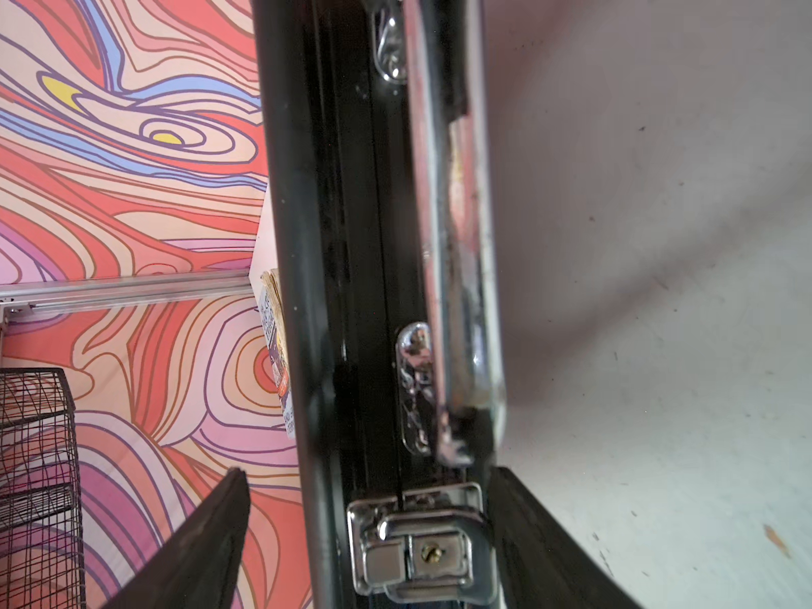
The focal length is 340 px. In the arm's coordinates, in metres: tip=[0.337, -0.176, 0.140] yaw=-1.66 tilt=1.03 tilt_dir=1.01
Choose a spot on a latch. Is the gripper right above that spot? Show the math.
Latch: pixel (420, 542)
Going straight down, the gripper lands at: (360, 492)
Offset right in the image ≈ 0.018 m
Offset up in the image ≈ -0.005 m
Image right, in the arm's axes = (cos(yaw), sin(yaw)) = (cos(-1.66), sin(-1.66)) = (-0.089, -0.996)
Image up, in the arm's axes = (-sin(yaw), cos(yaw)) = (0.996, -0.089)
Move = offset right · image right + offset up · image up = 0.018 · (-0.089, -0.996) + (-0.005) · (0.996, -0.089) = (-0.007, -0.017) m
Target = tip + move = (0.337, -0.176) + (-0.007, -0.017) = (0.330, -0.193) m
Distance to move = √((-0.007)² + (-0.017)²) = 0.018 m
Lined up (within 0.02 m)? 0.018 < 0.02, so yes
